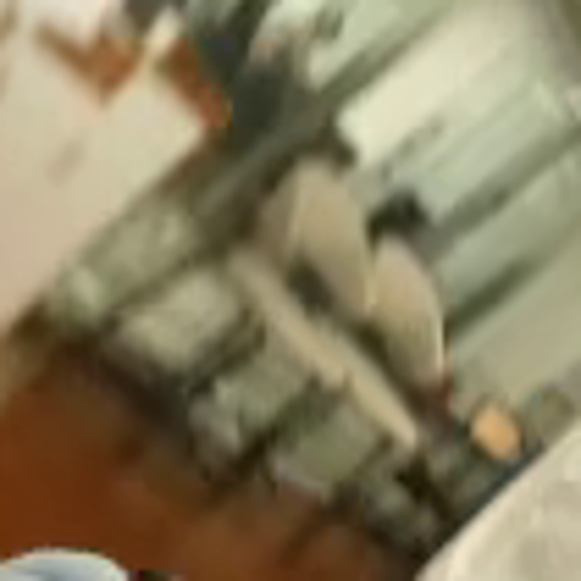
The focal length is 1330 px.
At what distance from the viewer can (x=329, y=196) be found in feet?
11.96

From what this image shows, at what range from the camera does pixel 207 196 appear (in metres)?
3.57

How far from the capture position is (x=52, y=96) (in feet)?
9.19

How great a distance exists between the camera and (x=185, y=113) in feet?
9.93

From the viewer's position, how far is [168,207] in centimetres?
354.5

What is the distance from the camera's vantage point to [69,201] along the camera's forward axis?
304.5 centimetres

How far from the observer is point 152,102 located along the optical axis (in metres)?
2.97
